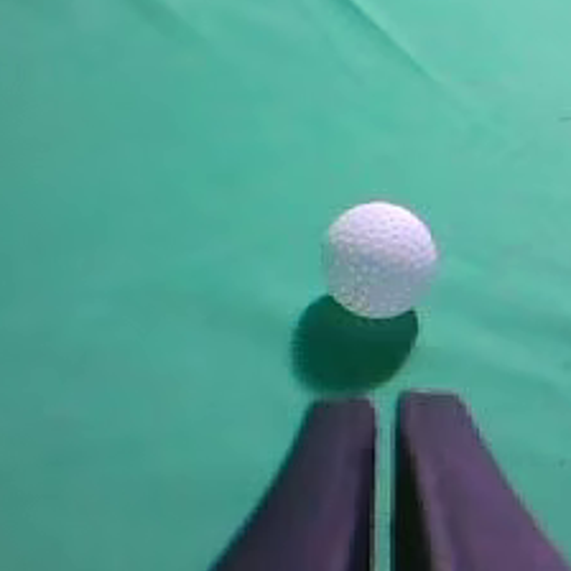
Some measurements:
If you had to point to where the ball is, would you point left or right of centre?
Right.
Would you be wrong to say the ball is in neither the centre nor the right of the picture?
Yes.
